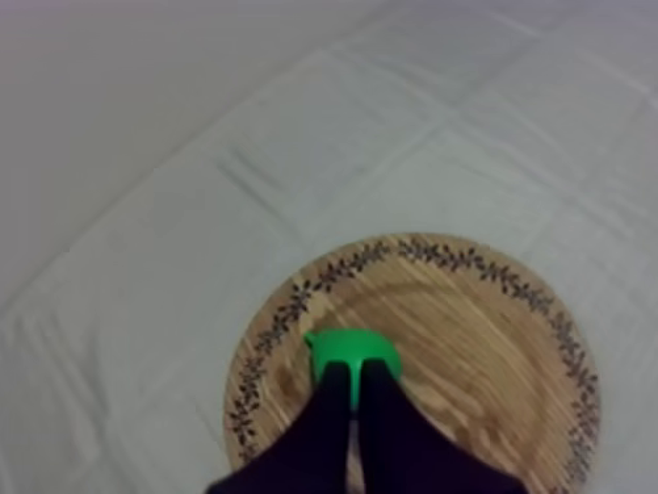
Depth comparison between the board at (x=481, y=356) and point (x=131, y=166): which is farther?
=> point (x=131, y=166)
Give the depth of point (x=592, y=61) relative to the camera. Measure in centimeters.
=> 58.8 centimeters
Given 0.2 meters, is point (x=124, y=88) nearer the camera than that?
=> no
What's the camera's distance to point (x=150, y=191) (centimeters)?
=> 59.4 centimeters
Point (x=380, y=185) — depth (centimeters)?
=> 53.4 centimeters
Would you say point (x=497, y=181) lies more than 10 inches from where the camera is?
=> yes
